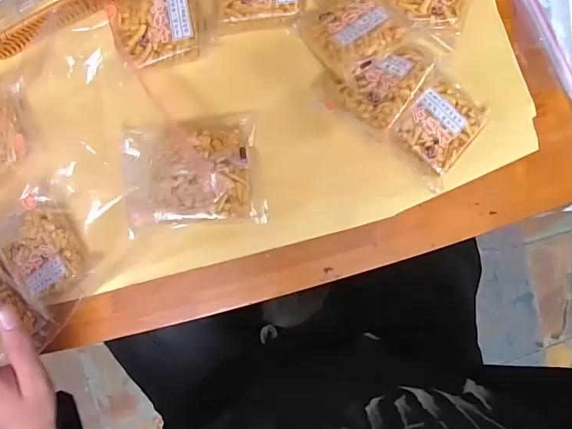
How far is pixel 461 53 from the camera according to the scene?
15.03 inches

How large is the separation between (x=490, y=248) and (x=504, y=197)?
779mm

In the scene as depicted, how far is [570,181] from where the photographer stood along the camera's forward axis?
388 millimetres

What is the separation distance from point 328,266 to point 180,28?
22.9 cm

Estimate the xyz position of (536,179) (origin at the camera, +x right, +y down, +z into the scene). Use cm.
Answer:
(22.5, -3.0, 38.7)

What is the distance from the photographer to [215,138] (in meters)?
0.370

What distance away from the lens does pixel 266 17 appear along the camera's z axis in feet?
1.206

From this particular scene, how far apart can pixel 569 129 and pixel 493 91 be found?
0.088 m

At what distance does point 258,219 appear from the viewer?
1.243 feet

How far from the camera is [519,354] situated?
3.559 ft

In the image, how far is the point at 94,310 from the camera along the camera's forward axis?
38.7cm

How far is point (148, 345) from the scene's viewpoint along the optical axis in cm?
55.6

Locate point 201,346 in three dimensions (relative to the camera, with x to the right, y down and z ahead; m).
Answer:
(-0.101, 0.153, 0.538)

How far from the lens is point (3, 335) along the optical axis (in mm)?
272

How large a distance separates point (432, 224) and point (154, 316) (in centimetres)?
25.0

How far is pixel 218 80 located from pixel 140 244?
149 millimetres

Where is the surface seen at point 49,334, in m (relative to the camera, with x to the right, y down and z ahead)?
(-0.209, 0.105, 0.371)

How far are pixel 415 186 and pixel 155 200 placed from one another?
21.4 cm
